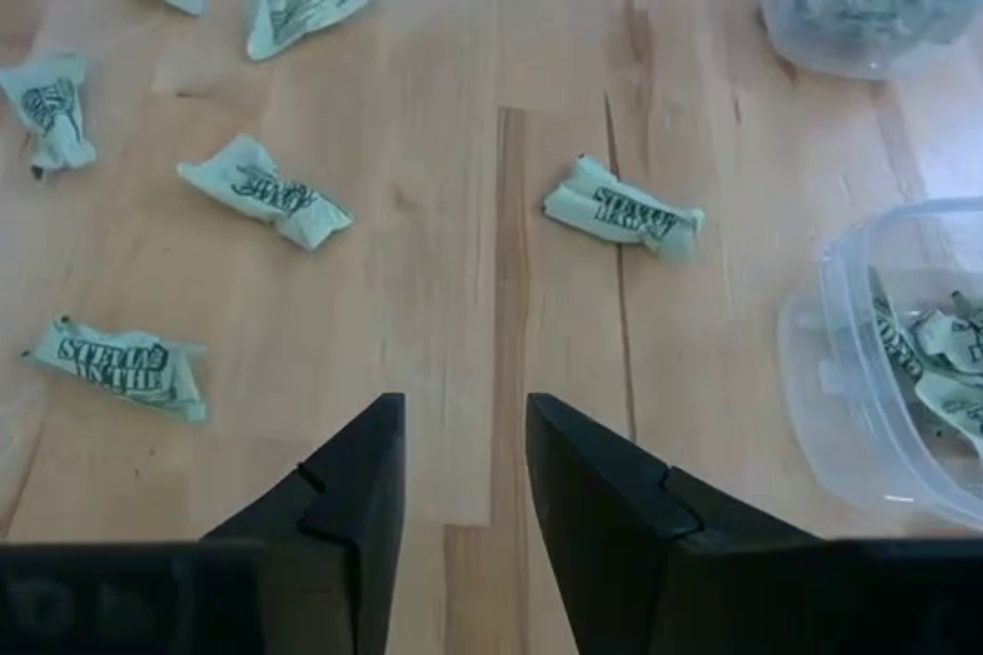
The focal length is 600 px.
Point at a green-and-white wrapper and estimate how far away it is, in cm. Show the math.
Pixel: (131, 362)
Edge pixels: (46, 334), (196, 384)
Size in pixels = sqrt((196 - 46)^2 + (384 - 334)^2) = 158 px
Actual size ≈ 4.6 cm
Distance = focal length * actual size / size in pixels = 600 * 4.6 / 158 = 17.5 cm
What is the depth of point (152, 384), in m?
0.17
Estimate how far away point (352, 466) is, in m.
0.08
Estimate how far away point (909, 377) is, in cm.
19.4
